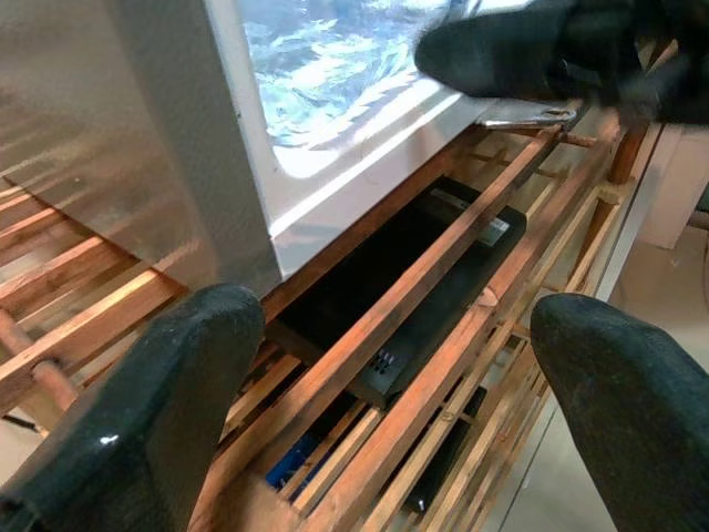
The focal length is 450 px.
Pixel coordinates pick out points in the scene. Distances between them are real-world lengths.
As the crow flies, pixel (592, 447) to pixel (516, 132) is 23.7 centimetres.
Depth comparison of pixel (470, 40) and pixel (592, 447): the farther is pixel (470, 40).
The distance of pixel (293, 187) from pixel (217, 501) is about 10.0 centimetres.
